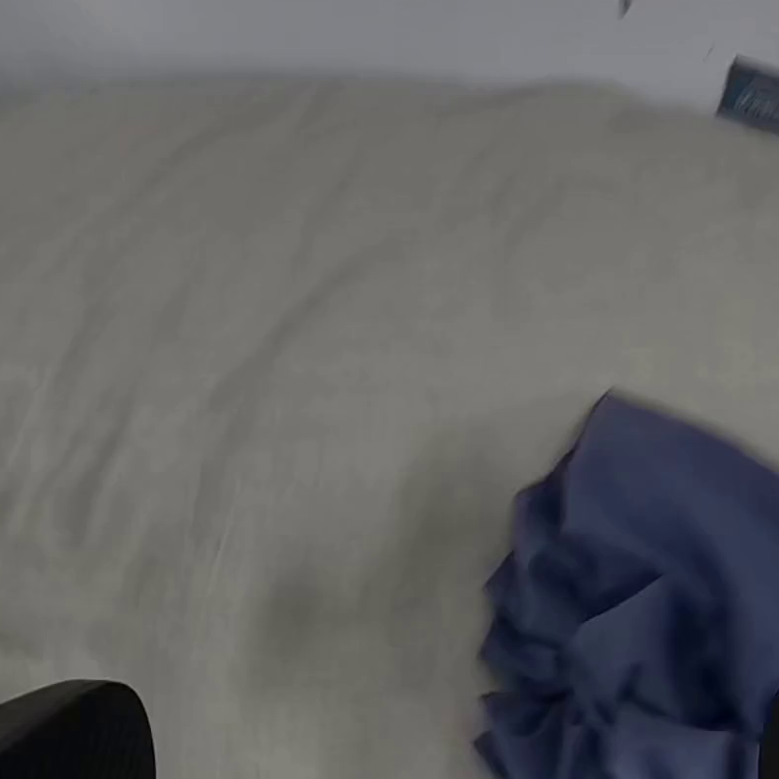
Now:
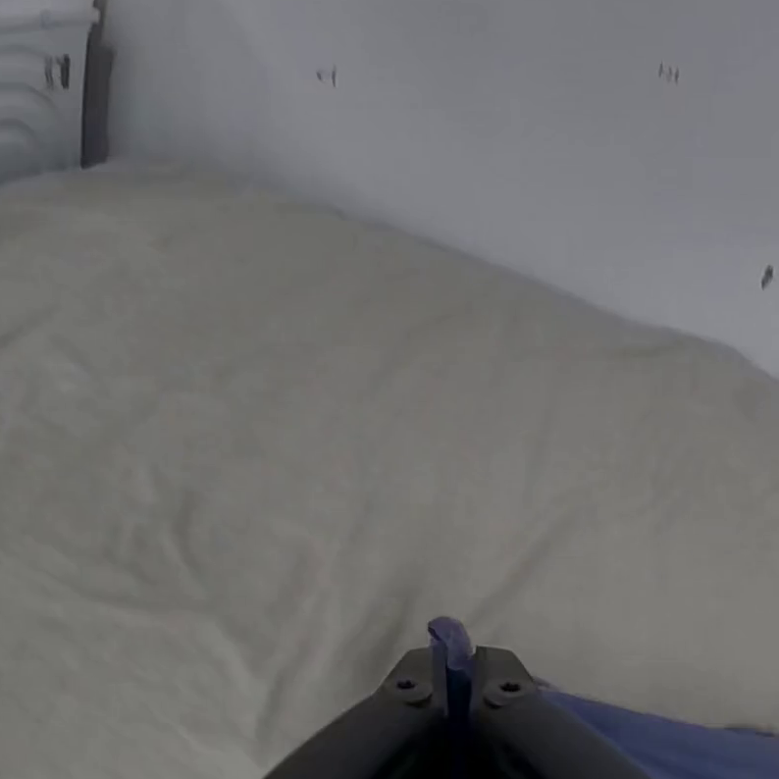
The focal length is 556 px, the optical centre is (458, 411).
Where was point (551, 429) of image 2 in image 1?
[348, 183]
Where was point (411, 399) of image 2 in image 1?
[169, 203]
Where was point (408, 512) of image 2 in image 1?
[141, 311]
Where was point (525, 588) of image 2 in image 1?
[286, 355]
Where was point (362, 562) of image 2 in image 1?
[77, 381]
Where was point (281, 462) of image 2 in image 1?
[11, 311]
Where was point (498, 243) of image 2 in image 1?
[313, 51]
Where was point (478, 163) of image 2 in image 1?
out of view
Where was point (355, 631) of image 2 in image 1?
[58, 462]
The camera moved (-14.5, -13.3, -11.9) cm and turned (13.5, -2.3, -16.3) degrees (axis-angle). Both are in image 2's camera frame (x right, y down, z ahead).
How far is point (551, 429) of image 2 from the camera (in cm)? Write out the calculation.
Same point in image 1: (348, 183)
Lens distortion: too large to triangulate
Depth ~ 64.6 cm
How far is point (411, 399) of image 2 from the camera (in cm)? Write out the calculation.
Same point in image 1: (169, 203)
Lens distortion: too large to triangulate
Depth ~ 61.0 cm
